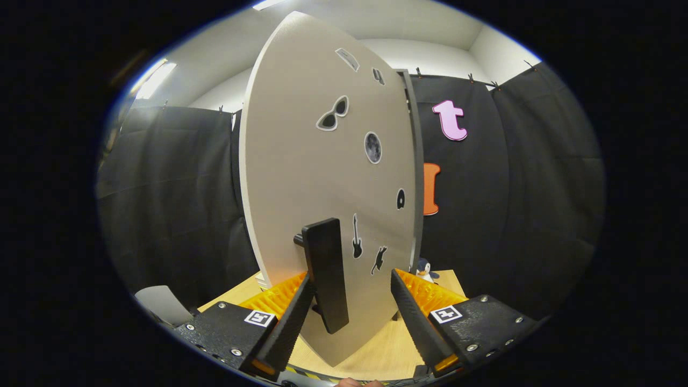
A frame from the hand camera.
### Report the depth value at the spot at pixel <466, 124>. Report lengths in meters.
0.681

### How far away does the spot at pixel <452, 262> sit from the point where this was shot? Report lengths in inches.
32.5

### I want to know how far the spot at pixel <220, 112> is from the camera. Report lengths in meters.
0.937

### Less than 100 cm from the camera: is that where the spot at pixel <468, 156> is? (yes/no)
yes

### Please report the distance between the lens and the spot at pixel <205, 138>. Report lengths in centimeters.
85.8

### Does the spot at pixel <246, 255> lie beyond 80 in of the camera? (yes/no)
no

